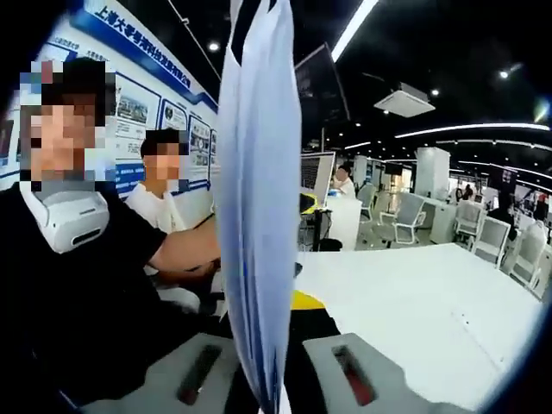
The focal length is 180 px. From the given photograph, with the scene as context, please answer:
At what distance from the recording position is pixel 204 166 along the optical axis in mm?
3159

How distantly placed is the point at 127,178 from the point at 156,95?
967mm

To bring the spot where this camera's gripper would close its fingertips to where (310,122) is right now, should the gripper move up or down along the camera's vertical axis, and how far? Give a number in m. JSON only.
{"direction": "up", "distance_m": 0.460}

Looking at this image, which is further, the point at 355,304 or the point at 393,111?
the point at 393,111

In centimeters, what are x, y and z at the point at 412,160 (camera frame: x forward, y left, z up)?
(450.9, -441.0, 157.3)

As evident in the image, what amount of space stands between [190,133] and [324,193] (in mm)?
2479

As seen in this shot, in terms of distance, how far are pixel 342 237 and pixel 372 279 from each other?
1.655 metres

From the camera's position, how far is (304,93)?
2.367 ft

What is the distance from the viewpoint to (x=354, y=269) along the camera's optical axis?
21.09 inches

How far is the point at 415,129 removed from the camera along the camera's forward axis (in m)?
3.474

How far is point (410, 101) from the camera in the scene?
1996 mm

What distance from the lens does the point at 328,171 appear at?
0.752m

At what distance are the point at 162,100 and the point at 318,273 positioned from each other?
2.218 metres

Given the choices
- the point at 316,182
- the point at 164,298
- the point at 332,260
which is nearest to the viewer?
the point at 164,298

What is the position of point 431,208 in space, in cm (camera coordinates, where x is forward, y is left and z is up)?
(263.3, -309.0, 2.2)

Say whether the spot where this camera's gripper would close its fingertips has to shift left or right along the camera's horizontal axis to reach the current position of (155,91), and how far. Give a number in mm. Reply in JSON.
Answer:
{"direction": "left", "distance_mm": 1287}

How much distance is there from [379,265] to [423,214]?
278.9 centimetres

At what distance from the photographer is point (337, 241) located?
1.879 meters

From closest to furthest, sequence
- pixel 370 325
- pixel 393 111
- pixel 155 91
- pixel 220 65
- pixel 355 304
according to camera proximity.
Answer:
pixel 370 325
pixel 355 304
pixel 155 91
pixel 220 65
pixel 393 111

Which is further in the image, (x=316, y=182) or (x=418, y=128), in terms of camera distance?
(x=418, y=128)

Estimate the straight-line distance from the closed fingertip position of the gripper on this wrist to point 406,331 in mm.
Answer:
358

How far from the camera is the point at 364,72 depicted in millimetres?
2095

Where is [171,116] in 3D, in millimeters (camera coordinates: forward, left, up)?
(1738, 1288, 1146)

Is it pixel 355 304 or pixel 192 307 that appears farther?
pixel 192 307

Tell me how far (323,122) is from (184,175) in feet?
7.466

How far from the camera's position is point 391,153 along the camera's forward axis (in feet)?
15.513

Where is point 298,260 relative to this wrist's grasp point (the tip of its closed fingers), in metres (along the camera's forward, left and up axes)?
(0.476, -0.066, -0.118)
